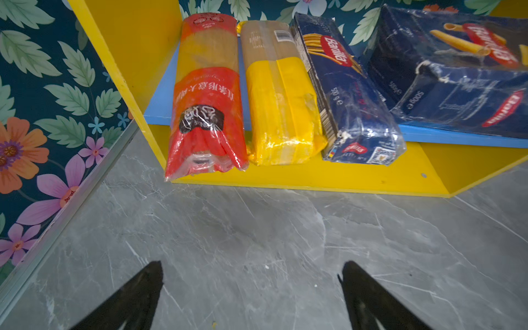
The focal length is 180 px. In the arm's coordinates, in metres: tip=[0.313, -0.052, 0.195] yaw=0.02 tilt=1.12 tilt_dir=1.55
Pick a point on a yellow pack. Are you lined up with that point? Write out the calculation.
Yellow pack: at (288, 138)
Where the gripper would land if lowered straight down: (240, 300)
Gap right in the picture ≈ 0.032 m
Gap up in the picture ≈ 0.096 m
Picture right, in the arm's axes = (cos(yaw), sin(yaw)) = (cos(0.02), sin(0.02)) = (1.000, 0.020)
Picture up, in the arm's axes = (-sin(yaw), cos(yaw)) = (-0.020, 1.000)
Move = gap right · picture right + gap up · picture up = 0.032 · (1.000, 0.020) + 0.096 · (-0.020, 1.000) = (0.030, 0.097) m
Goal = tip + move = (0.313, -0.052) + (0.030, 0.097) = (0.343, 0.045) m
Distance to move = √(0.030² + 0.097²) = 0.102 m
Lined up (within 0.02 m)? 0.102 ≥ 0.02, so no
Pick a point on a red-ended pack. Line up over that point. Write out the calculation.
Red-ended pack: at (206, 142)
Where the gripper would land if lowered straight down: (240, 300)
Gap right in the picture ≈ -0.036 m
Gap up in the picture ≈ 0.088 m
Picture right, in the arm's axes = (cos(yaw), sin(yaw)) = (cos(0.02), sin(0.02)) = (1.000, 0.020)
Picture up, in the arm's axes = (-sin(yaw), cos(yaw)) = (-0.020, 1.000)
Move = gap right · picture right + gap up · picture up = -0.036 · (1.000, 0.020) + 0.088 · (-0.020, 1.000) = (-0.038, 0.087) m
Goal = tip + move = (0.313, -0.052) + (-0.038, 0.087) = (0.275, 0.035) m
Distance to move = √((-0.038)² + 0.087²) = 0.095 m
Lined up already (within 0.02 m)? 0.095 ≥ 0.02, so no
